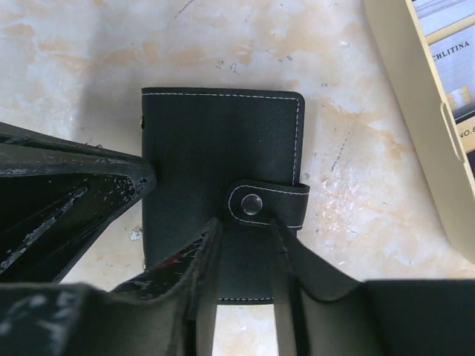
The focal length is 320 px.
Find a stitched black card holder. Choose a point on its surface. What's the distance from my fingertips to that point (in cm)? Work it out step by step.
Where the fingertips would meet: pixel (247, 224), depth: about 14.9 cm
Stitched black card holder: pixel (223, 133), depth: about 14.8 cm
Forward = object depth - fingertip depth = 14.8 - 14.9 = -0.1 cm
Right of the fingertips: about -1.1 cm
Down from the fingertips: about -4.2 cm
Distance = sqrt(forward^2 + right^2 + down^2) = sqrt((-0.1)^2 + (-1.1)^2 + (-4.2)^2) = 4.3 cm
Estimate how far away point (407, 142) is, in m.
0.167
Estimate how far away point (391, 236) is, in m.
0.175
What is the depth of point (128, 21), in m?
0.157
